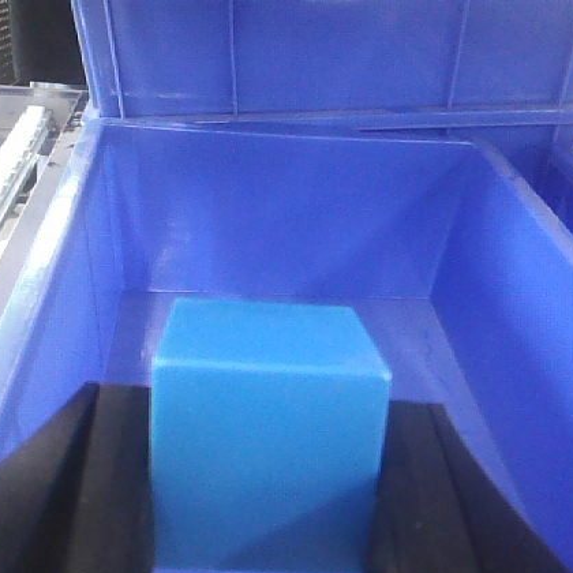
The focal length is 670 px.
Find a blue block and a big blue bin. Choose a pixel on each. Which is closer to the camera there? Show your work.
Blue block: pixel (270, 401), depth ≈ 9.5 cm
Big blue bin: pixel (495, 321), depth ≈ 53.7 cm
Depths: 9.5 < 53.7
Answer: blue block
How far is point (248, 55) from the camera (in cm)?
57.3
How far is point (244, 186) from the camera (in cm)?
60.5
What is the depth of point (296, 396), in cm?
9.4
